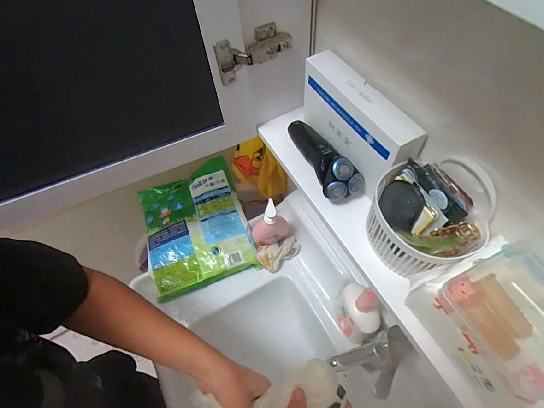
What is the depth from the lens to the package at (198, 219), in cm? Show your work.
Edges: (175, 181), (210, 283)
True size across the line of sight: about 28.2 cm
Apparent size = sqrt((210 - 175)^2 + (283 - 181)^2) = 108 px
Focal length: about 310 px
Distance = focal length * true size / apparent size = 310 * 28.2 / 108 = 80.9 cm
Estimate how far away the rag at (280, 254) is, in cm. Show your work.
Edges: (261, 264), (296, 239)
True size across the line of sight: about 10.9 cm
Apparent size = sqrt((296 - 261)^2 + (264 - 239)^2) = 43 px
Distance = focal length * true size / apparent size = 310 * 10.9 / 43 = 78.6 cm
